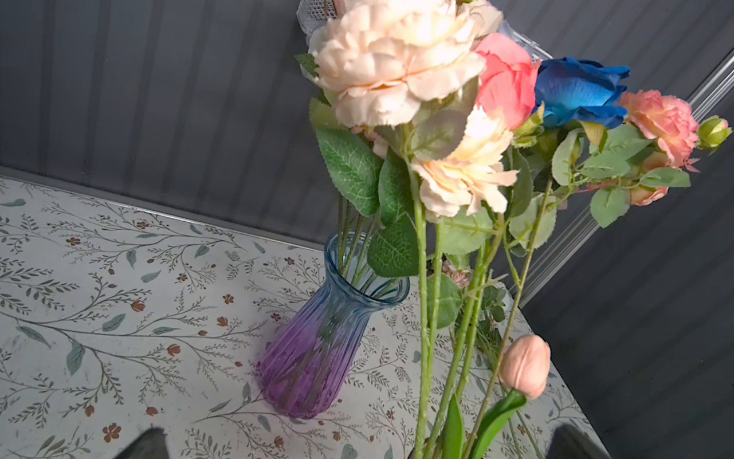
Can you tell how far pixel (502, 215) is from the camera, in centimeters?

26.2

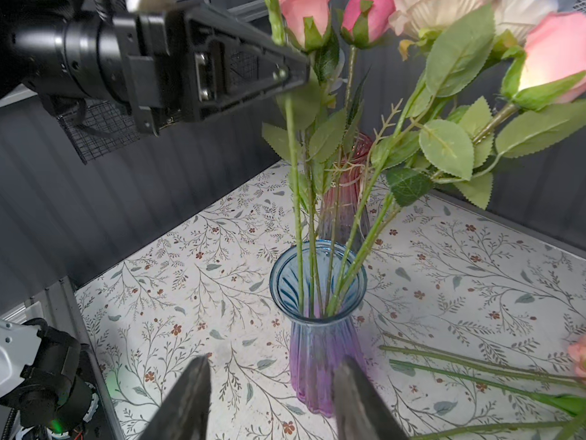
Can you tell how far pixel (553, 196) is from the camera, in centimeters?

60.0

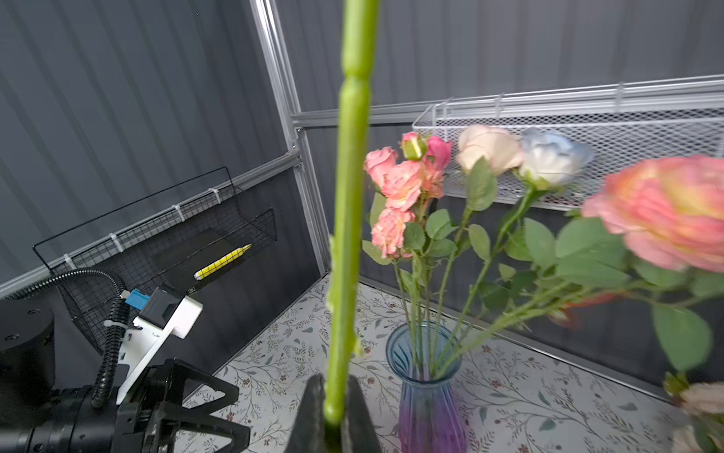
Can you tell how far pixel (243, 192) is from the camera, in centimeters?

73.7

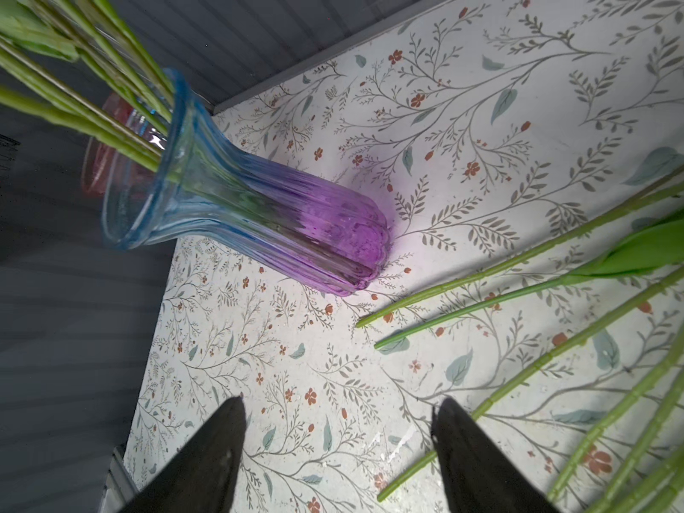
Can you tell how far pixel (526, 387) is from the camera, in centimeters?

21.4

